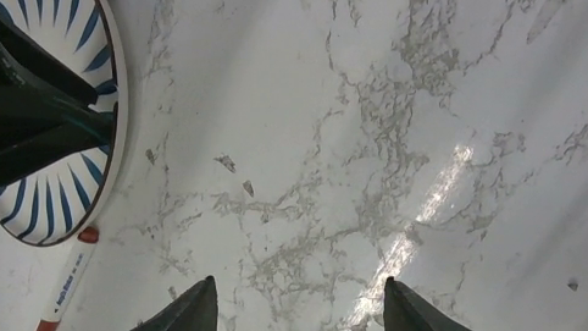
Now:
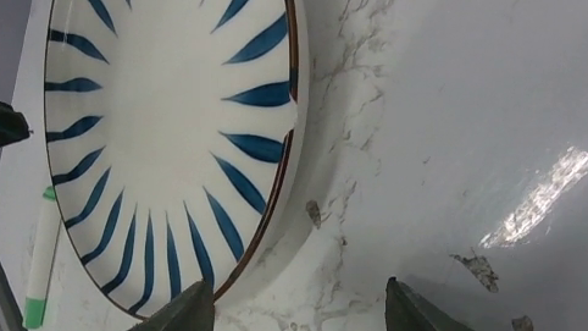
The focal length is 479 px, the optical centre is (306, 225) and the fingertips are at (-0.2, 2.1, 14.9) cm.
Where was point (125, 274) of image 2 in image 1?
[34, 223]
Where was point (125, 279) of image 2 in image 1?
[34, 227]
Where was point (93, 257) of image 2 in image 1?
[10, 218]
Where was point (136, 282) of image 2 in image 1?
[42, 227]
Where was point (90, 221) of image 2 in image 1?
[6, 194]
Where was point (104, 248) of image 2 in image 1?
[17, 210]
